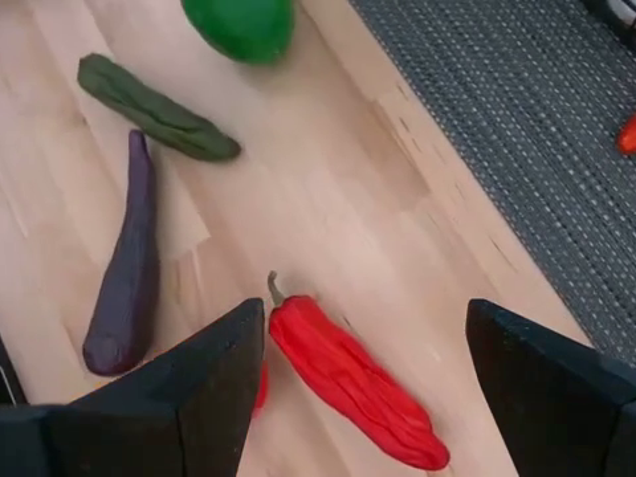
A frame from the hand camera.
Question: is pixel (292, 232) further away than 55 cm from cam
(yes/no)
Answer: No.

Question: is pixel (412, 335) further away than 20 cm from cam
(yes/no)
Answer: Yes.

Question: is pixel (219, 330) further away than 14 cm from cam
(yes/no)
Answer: No.

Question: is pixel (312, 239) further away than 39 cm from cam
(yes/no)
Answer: No.

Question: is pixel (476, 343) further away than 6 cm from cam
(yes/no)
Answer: Yes.

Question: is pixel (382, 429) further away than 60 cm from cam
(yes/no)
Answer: No.

